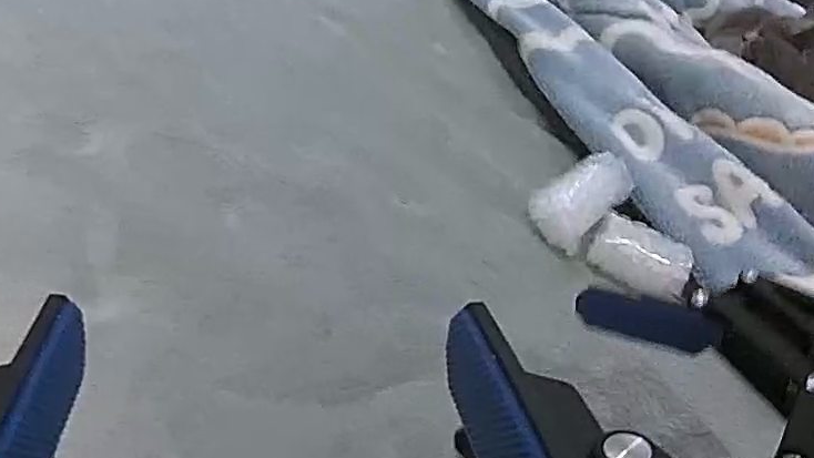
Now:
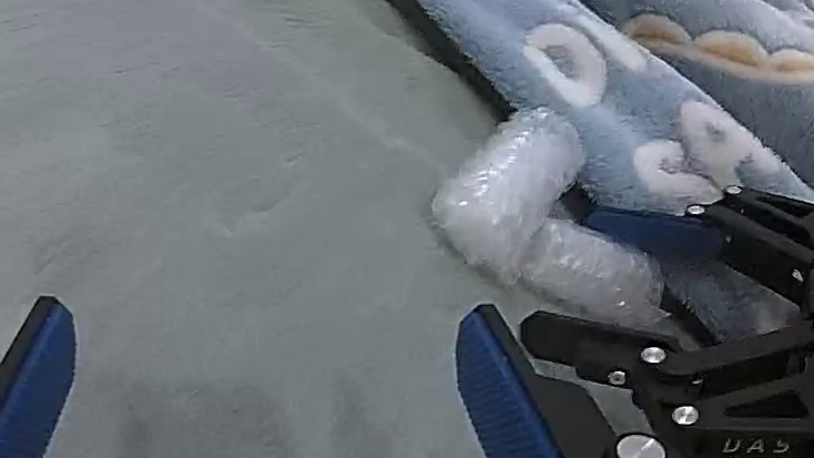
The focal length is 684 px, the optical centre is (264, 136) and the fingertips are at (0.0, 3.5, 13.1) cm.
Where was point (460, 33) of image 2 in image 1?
[568, 114]
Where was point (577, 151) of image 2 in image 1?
[628, 178]
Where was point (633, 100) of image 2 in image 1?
[680, 158]
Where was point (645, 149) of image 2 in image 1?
[684, 189]
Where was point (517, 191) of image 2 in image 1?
[587, 199]
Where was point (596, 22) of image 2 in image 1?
[664, 110]
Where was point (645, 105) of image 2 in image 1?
[688, 162]
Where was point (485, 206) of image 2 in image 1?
[562, 206]
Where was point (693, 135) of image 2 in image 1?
[720, 181]
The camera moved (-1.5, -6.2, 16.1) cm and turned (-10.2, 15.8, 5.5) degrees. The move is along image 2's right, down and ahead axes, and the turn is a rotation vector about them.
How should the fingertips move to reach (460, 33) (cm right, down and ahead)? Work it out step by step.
In image 1: (568, 114)
Lens distortion: too large to triangulate
Estimated depth ≈ 31.6 cm
Right of the camera ≈ 9.4 cm
Down from the camera ≈ -4.9 cm
From the fingertips = (right, down, depth) − fingertips = (9.4, -4.9, 31.6) − (0.0, 3.5, 13.1) = (9.4, -8.4, 18.5) cm
Between the fingers? no
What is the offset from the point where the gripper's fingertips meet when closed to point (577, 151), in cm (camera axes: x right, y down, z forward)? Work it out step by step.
In image 1: (628, 178)
Lens distortion: too large to triangulate
Estimated depth ≈ 24.8 cm
Right of the camera ≈ 12.3 cm
Down from the camera ≈ 0.6 cm
From the fingertips = (right, down, depth) − fingertips = (12.3, 0.6, 24.8) − (0.0, 3.5, 13.1) = (12.3, -2.9, 11.7) cm
Between the fingers? no
